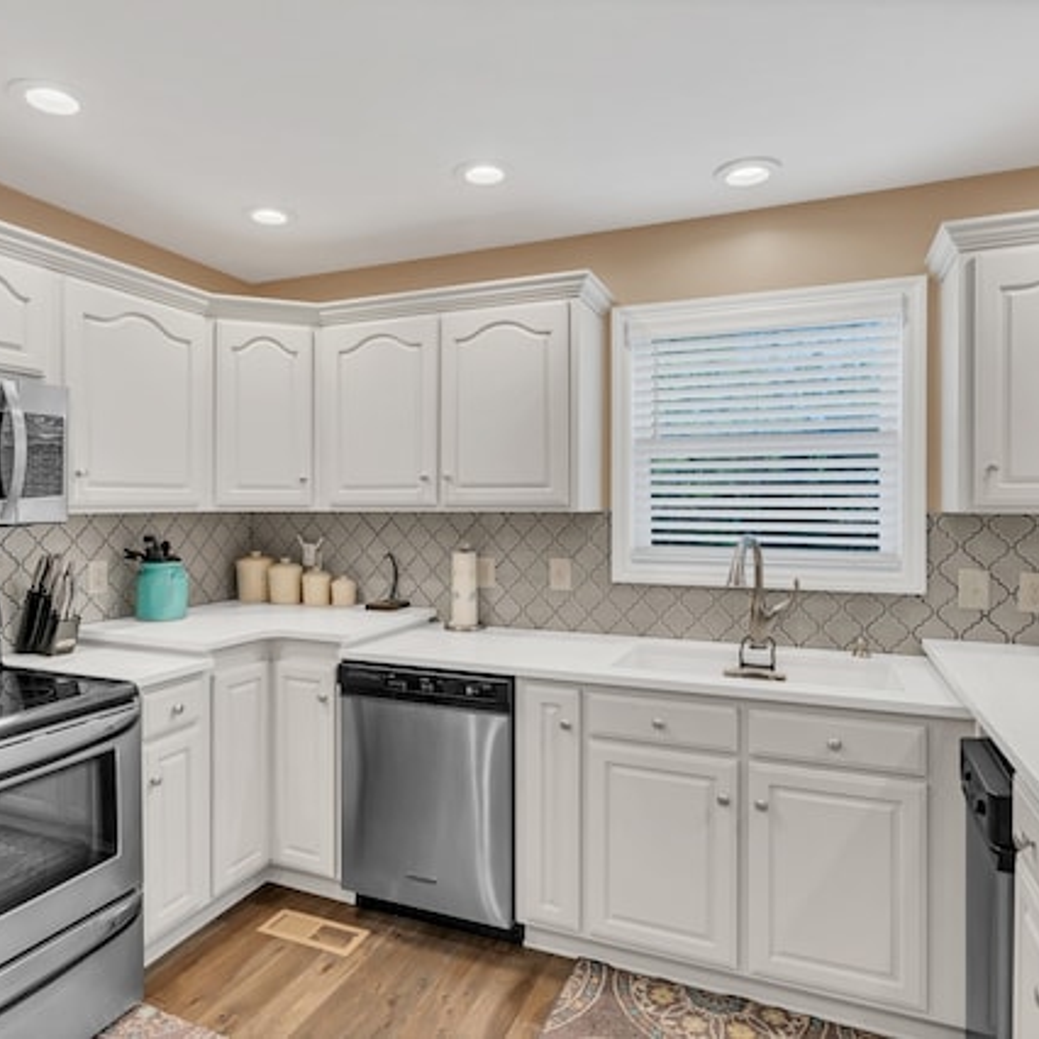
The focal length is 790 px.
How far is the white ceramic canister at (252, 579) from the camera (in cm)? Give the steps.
Endpoints: (254, 550), (254, 603)
Physical span ≈ 24.0 cm
Span in pixels = 603 - 550 = 53 px
Distance = focal length * physical span / span in pixels = 790 * 24.0 / 53 = 357.7 cm
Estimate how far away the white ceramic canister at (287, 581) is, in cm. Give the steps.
Endpoints: (285, 557), (285, 605)
Physical span ≈ 21.2 cm
Span in pixels = 605 - 557 = 48 px
Distance = focal length * physical span / span in pixels = 790 * 21.2 / 48 = 348.9 cm
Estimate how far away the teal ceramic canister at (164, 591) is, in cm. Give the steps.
Endpoints: (161, 561), (161, 621)
Physical span ≈ 23.1 cm
Span in pixels = 621 - 561 = 60 px
Distance = focal length * physical span / span in pixels = 790 * 23.1 / 60 = 304.1 cm
